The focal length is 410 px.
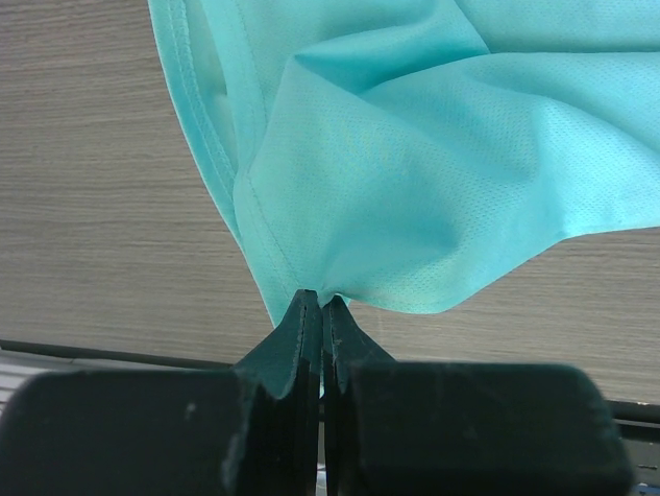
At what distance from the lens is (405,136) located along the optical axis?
15.4cm

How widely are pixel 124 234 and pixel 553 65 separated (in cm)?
25.9

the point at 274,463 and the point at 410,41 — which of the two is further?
the point at 410,41

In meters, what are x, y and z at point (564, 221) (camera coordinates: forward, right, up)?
(0.175, 0.101, 0.011)

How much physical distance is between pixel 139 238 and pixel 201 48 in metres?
0.14

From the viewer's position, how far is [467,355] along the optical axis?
27.6cm

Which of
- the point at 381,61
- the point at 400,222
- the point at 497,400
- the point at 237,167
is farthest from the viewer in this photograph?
the point at 237,167

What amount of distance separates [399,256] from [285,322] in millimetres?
55

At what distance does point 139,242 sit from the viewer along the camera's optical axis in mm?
274

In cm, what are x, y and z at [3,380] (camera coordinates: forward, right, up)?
(42.6, -34.4, -14.0)

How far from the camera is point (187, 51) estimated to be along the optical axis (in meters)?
0.19

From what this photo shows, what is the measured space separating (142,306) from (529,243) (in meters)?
0.27

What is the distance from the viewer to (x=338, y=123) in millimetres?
162

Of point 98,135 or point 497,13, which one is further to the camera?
point 98,135

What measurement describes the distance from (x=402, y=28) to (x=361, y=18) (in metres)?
0.02

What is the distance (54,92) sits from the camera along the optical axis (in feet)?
0.72

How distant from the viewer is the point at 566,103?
16.0cm

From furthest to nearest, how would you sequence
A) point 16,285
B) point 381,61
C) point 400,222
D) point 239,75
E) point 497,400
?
point 16,285
point 239,75
point 381,61
point 400,222
point 497,400

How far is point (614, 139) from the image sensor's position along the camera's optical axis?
0.523 ft

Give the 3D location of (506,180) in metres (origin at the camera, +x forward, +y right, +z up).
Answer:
(0.144, 0.062, 0.024)

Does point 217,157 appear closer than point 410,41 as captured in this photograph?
No

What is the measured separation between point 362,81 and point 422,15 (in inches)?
1.39

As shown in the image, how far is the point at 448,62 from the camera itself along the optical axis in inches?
6.74
